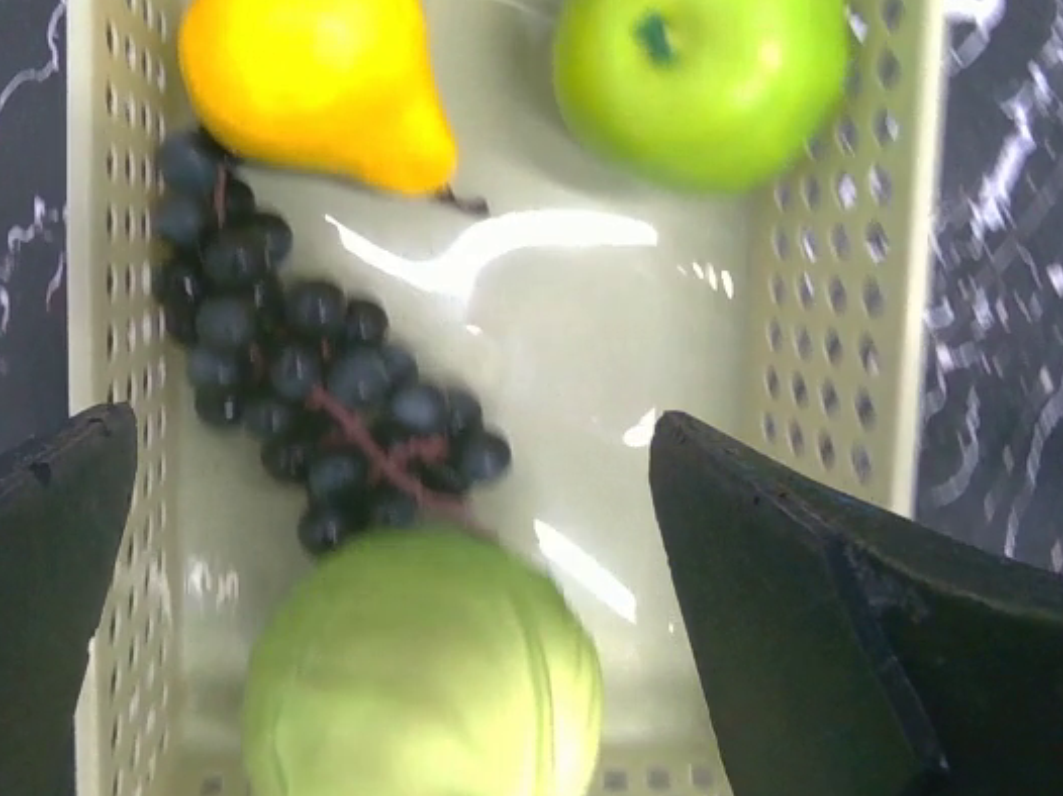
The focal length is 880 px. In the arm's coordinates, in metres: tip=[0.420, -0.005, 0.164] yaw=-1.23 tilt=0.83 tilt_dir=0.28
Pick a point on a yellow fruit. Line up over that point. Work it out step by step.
Yellow fruit: at (302, 25)
Spot straight below the gripper: (367, 369)
Error right in the image ≈ -0.018 m
Error up in the image ≈ 0.088 m
Image right, in the arm's axes = (cos(yaw), sin(yaw)) = (cos(-1.23), sin(-1.23)) = (0.334, -0.942)
Image up, in the arm's axes = (-sin(yaw), cos(yaw)) = (0.942, 0.334)
Move = error right * image right + error up * image up = -0.018 * (0.334, -0.942) + 0.088 * (0.942, 0.334) = (0.077, 0.046) m
Target = tip + move = (0.420, -0.005) + (0.077, 0.046) = (0.497, 0.041) m
Length of the move = sqrt(0.077^2 + 0.046^2) = 0.090 m
Already lined up (within 0.02 m)? 0.090 >= 0.02, so no
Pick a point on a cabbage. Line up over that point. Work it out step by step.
Cabbage: at (427, 671)
Spot straight below the gripper: (367, 369)
Error right in the image ≈ 0.012 m
Error up in the image ≈ -0.065 m
Image right, in the arm's axes = (cos(yaw), sin(yaw)) = (cos(-1.23), sin(-1.23)) = (0.334, -0.942)
Image up, in the arm's axes = (-sin(yaw), cos(yaw)) = (0.942, 0.334)
Move = error right * image right + error up * image up = 0.012 * (0.334, -0.942) + (-0.065) * (0.942, 0.334) = (-0.057, -0.033) m
Target = tip + move = (0.420, -0.005) + (-0.057, -0.033) = (0.363, -0.038) m
Length of the move = sqrt((-0.057)^2 + (-0.033)^2) = 0.066 m
Already lined up (within 0.02 m)? 0.066 >= 0.02, so no
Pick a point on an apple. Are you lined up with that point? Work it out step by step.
Apple: at (700, 61)
Spot straight below the gripper: (367, 369)
Error right in the image ≈ 0.081 m
Error up in the image ≈ 0.081 m
Image right, in the arm's axes = (cos(yaw), sin(yaw)) = (cos(-1.23), sin(-1.23)) = (0.334, -0.942)
Image up, in the arm's axes = (-sin(yaw), cos(yaw)) = (0.942, 0.334)
Move = error right * image right + error up * image up = 0.081 * (0.334, -0.942) + 0.081 * (0.942, 0.334) = (0.103, -0.049) m
Target = tip + move = (0.420, -0.005) + (0.103, -0.049) = (0.523, -0.054) m
Length of the move = sqrt(0.103^2 + (-0.049)^2) = 0.114 m
Lined up (within 0.02 m)? 0.114 >= 0.02, so no
